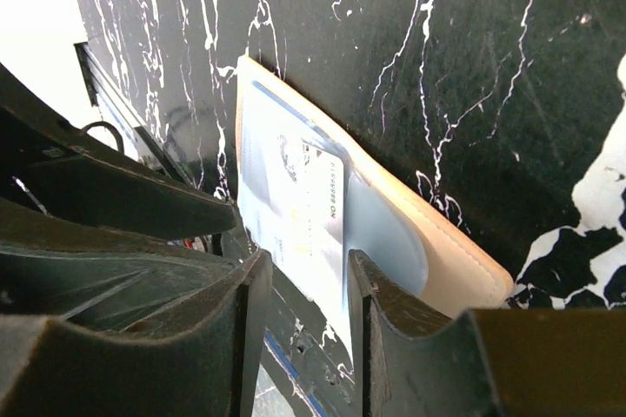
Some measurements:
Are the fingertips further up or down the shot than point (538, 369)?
Up.
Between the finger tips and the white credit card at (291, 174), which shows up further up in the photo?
The white credit card at (291, 174).
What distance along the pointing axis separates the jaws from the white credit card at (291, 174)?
About 0.046 meters.
